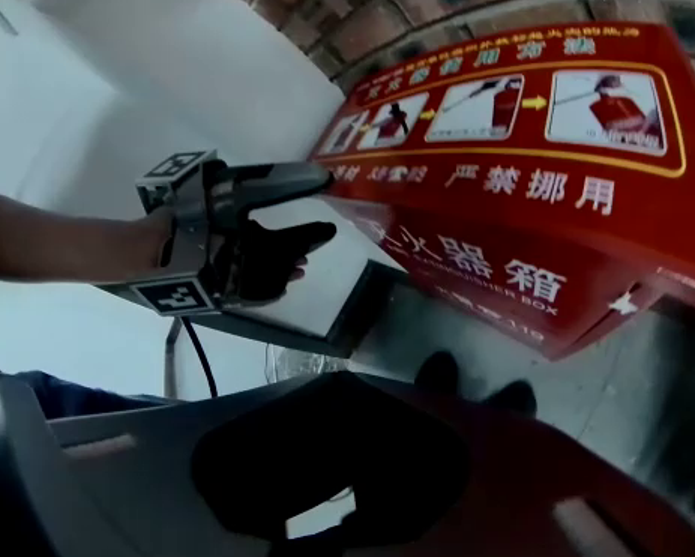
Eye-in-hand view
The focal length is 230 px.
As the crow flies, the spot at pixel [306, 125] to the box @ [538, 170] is 0.350m.
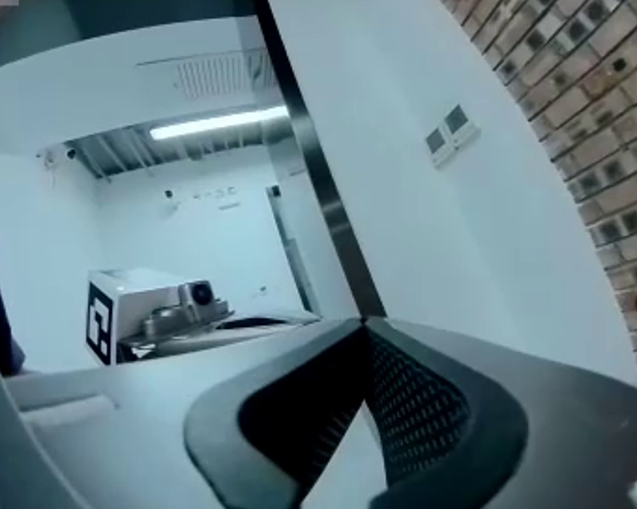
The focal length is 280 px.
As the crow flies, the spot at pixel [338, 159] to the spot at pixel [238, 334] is 0.540m.
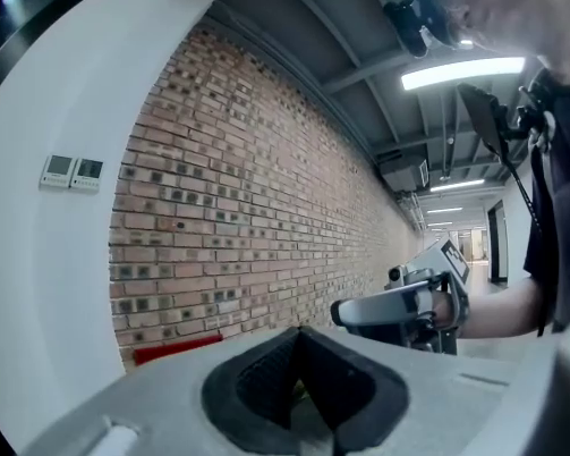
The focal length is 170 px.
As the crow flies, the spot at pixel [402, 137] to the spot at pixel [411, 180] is 0.869m.
